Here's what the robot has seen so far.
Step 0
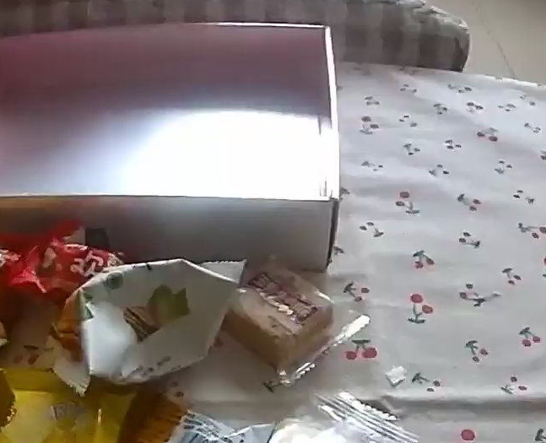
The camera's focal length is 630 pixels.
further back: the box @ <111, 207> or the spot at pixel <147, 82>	spot at pixel <147, 82>
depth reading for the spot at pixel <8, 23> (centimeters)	47
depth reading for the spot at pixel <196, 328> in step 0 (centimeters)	25
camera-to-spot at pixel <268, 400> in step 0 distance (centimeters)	26
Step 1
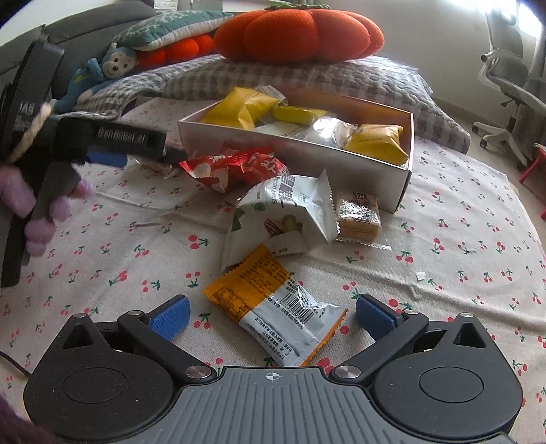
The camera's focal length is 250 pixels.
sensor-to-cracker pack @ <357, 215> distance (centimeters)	18
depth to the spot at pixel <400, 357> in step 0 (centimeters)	27
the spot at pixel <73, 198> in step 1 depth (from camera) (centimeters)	25
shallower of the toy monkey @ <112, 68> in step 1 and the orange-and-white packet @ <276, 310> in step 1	orange-and-white packet
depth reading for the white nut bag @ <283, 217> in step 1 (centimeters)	16
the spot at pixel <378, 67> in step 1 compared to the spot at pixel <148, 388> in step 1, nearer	spot at pixel <148, 388> in step 1
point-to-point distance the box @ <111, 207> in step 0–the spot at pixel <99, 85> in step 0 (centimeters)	20
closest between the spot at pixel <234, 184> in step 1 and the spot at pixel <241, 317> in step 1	spot at pixel <241, 317> in step 1
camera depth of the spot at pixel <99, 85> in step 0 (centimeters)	45
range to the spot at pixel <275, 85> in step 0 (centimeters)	45
